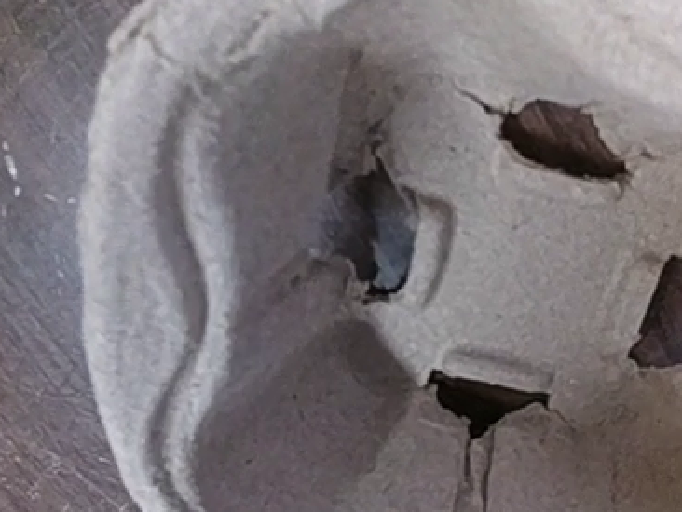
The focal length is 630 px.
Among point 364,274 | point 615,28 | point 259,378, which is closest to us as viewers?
point 615,28

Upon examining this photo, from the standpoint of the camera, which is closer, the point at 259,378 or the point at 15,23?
the point at 259,378

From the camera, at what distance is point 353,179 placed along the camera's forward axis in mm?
101

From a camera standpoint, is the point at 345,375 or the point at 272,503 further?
the point at 345,375

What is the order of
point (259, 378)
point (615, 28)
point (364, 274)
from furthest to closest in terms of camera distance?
1. point (364, 274)
2. point (259, 378)
3. point (615, 28)

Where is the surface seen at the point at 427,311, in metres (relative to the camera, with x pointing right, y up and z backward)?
(0.015, -0.010, -0.107)

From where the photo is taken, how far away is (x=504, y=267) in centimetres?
10.1

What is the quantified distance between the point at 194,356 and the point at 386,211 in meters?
0.044

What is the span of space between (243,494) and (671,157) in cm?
8.3

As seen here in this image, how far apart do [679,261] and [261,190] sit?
7.1 centimetres

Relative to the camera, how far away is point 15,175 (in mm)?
120

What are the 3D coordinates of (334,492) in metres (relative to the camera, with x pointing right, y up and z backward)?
(-0.002, -0.038, -0.098)

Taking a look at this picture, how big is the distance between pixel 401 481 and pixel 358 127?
0.185ft

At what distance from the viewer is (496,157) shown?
94mm

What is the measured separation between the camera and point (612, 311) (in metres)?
0.098

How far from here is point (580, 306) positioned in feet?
0.328

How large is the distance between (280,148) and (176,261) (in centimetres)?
1.7

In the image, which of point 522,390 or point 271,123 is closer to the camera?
point 271,123

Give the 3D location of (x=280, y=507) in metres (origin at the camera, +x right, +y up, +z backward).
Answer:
(-0.010, -0.039, -0.093)

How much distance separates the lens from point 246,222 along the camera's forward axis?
0.224 ft

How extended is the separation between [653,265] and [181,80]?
0.251ft

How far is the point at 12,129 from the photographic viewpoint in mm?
117

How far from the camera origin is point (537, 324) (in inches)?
4.06
